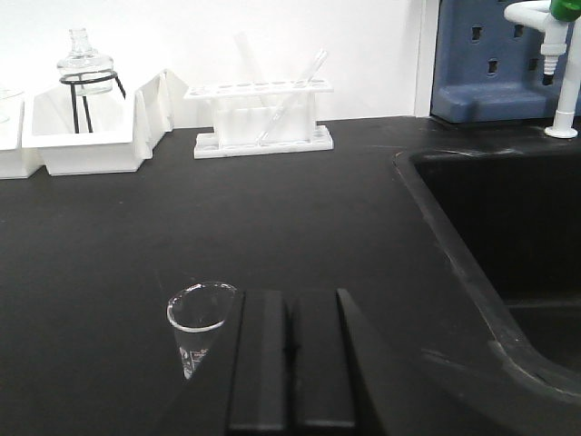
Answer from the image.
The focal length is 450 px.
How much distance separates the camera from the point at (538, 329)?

About 70.4 cm.

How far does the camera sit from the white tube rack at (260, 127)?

About 70.7 cm.

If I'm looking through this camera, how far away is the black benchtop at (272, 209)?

About 53.4 cm.

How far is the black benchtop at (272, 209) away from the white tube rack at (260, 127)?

About 21.5 cm.

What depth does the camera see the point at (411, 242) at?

About 45.4 cm.

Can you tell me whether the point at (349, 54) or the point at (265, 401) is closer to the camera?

The point at (265, 401).

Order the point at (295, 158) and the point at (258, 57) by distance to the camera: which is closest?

The point at (295, 158).

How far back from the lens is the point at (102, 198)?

About 59.1 cm.

